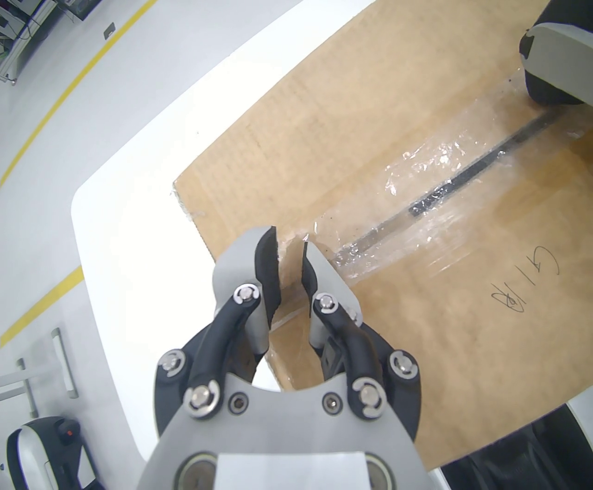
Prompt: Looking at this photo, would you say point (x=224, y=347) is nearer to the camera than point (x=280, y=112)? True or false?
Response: True

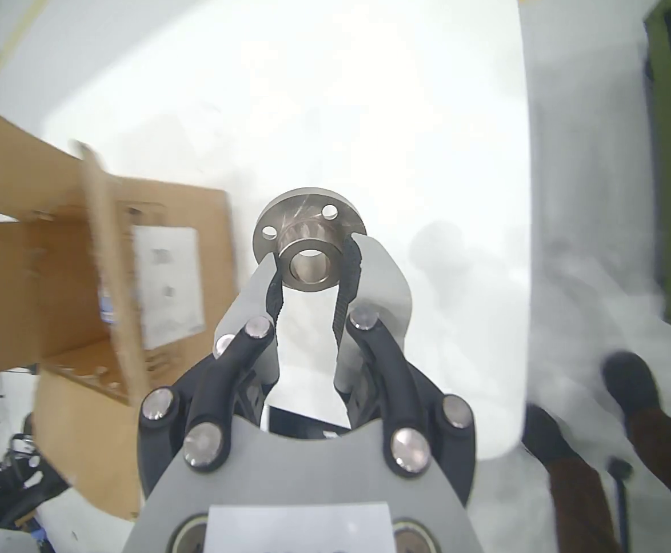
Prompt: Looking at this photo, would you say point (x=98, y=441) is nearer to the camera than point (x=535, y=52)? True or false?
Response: True

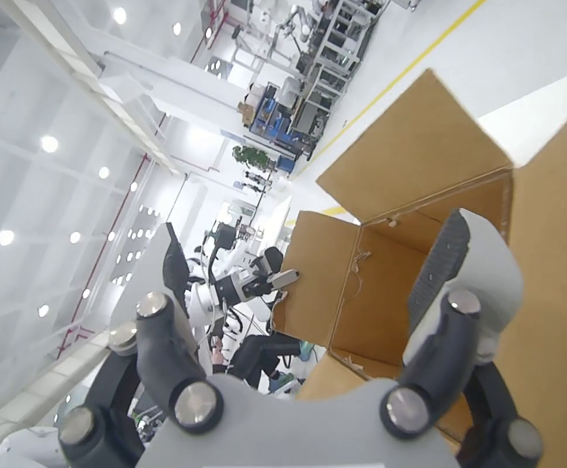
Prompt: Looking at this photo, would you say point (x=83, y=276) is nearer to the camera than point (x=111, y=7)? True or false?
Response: False

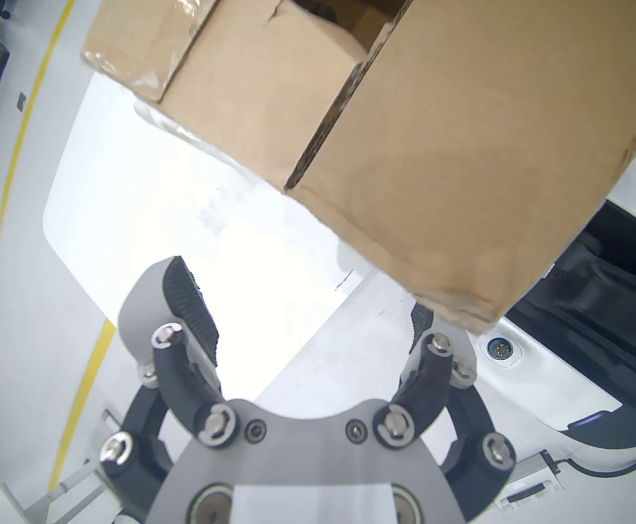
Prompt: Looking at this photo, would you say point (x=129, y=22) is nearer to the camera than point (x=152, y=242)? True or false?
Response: True

